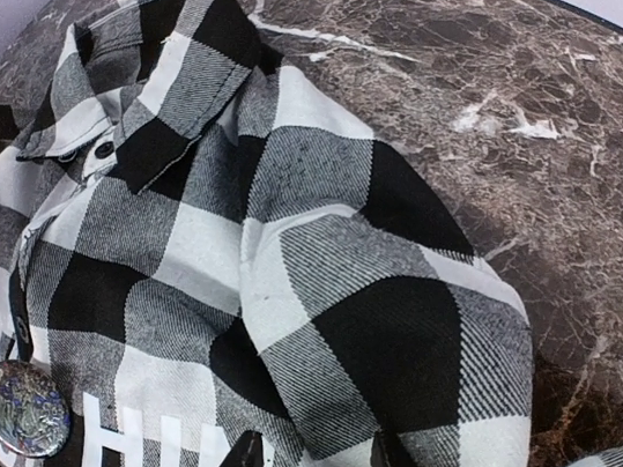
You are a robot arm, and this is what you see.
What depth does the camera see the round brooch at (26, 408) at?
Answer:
4.9 inches
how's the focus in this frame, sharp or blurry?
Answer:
mostly sharp, slightly grainy
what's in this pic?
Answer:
A black and white checked collared shirt lies on a brown marbled surface with white veins, with a round, speckled ornament at the left edge and white block letters along the bottom.
